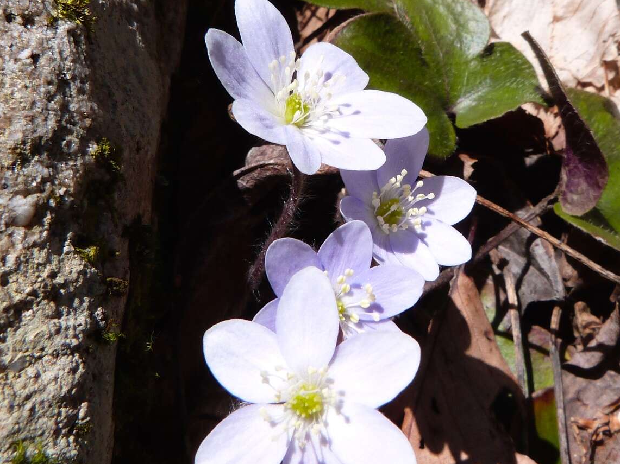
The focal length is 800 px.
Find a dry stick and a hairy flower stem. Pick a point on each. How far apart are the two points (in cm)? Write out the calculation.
Dry stick: at (572, 253), depth ≈ 9.7 cm
Hairy flower stem: at (277, 229), depth ≈ 8.2 cm
Gap across the image ≈ 3.5 cm
Depth gap = 9.7 − 8.2 = 1.5 cm
Straight-line distance = √(gap across the image² + depth gap²) = √(3.5² + 1.5²) = 3.8 cm
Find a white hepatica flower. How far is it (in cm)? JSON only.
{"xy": [307, 405], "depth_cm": 6.9}
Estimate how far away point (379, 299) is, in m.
0.076
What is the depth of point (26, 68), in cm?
6.9
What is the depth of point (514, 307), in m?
0.103
